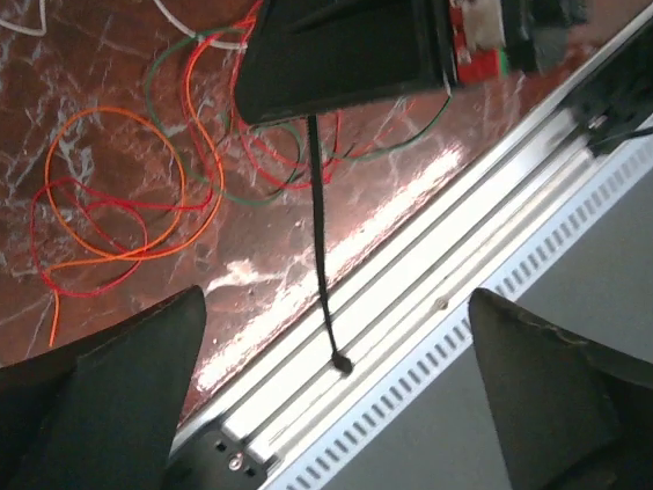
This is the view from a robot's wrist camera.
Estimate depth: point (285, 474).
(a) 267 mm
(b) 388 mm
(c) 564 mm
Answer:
(b)
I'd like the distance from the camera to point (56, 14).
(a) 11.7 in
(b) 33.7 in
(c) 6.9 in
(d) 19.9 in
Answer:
(a)
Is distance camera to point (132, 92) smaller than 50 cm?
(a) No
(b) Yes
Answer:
(b)
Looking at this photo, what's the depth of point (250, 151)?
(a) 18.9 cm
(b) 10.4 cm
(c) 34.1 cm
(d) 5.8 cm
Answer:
(c)
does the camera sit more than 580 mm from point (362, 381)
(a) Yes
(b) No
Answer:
(b)
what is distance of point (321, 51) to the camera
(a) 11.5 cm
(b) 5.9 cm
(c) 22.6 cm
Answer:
(a)
